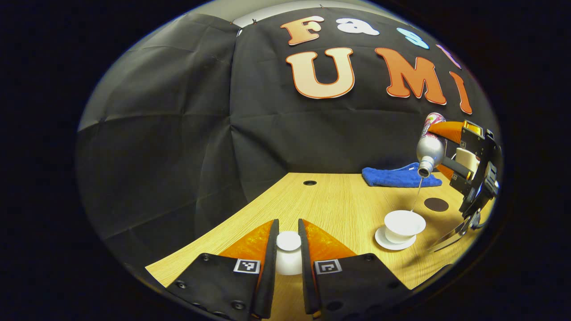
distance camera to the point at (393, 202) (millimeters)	340
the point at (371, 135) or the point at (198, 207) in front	point at (198, 207)
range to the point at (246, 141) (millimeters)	686
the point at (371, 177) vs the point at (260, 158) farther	point at (260, 158)
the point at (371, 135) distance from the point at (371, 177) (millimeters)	213
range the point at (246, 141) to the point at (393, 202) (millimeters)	691
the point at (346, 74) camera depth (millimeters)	481
